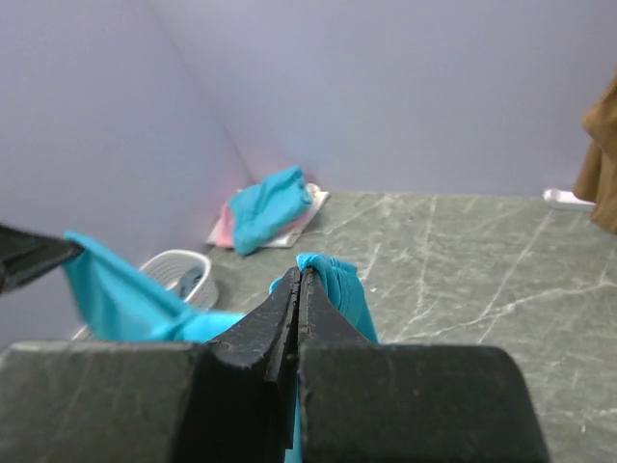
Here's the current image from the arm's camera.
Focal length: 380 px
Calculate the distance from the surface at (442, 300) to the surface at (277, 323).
~0.61 metres
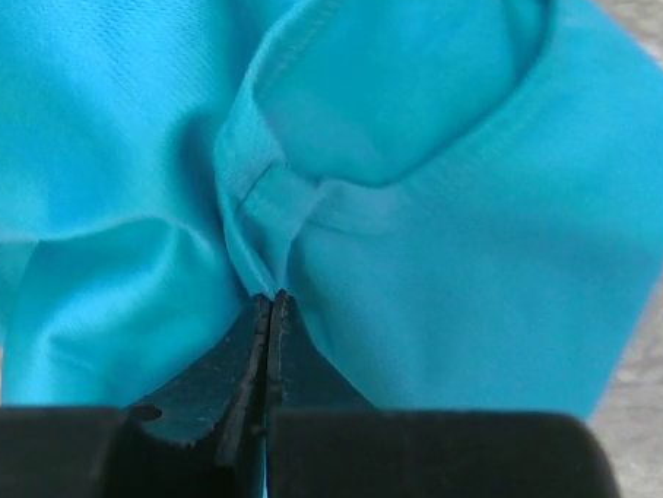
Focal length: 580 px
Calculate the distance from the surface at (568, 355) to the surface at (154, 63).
~0.19 metres
